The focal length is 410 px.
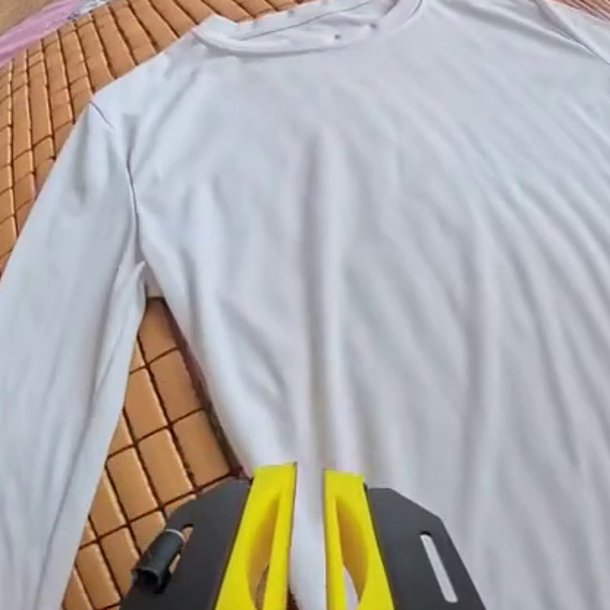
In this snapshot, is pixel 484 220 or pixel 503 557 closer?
pixel 503 557

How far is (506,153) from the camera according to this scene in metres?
0.283

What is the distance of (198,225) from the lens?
27.4 cm

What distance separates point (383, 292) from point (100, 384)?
180 mm

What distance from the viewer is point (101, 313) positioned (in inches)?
10.42

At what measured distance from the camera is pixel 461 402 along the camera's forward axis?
212 millimetres

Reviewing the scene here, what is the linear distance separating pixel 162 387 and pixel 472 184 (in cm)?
23.9

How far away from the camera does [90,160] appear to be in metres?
0.318

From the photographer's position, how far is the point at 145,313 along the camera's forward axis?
0.260 m

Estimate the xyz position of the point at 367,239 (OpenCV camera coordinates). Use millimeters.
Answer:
(37, -41, 258)

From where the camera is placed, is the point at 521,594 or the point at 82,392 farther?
the point at 82,392

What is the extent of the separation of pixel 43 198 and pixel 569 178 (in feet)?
1.312

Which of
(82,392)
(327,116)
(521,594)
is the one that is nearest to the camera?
(521,594)

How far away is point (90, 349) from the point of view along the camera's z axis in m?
0.255

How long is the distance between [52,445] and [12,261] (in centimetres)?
16.2

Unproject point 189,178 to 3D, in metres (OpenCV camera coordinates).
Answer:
(-0.079, -0.094, 0.295)

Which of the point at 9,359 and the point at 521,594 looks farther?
the point at 9,359

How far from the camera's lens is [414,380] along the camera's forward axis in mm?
220

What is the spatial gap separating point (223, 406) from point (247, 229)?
0.115 meters

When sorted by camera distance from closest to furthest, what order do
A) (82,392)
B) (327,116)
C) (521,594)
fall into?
(521,594)
(82,392)
(327,116)

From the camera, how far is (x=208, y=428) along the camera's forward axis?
0.737ft

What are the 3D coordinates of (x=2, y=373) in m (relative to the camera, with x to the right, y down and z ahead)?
(-0.225, 0.031, 0.261)

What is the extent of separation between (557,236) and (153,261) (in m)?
0.259
